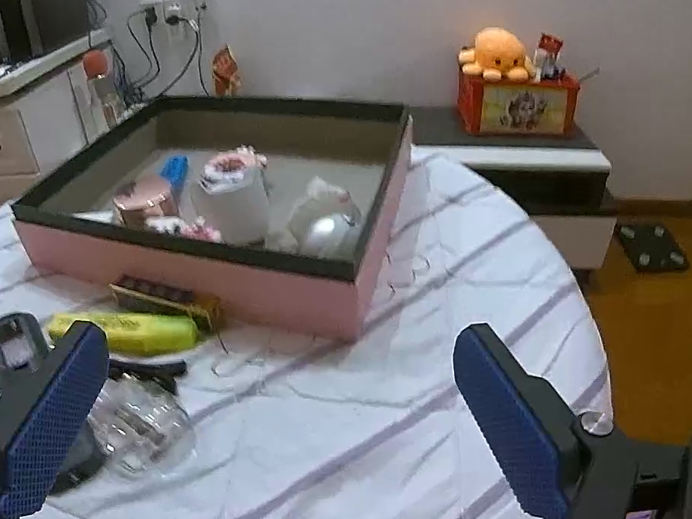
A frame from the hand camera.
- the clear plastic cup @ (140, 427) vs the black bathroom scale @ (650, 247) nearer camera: The clear plastic cup.
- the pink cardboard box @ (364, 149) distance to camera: 17.3 inches.
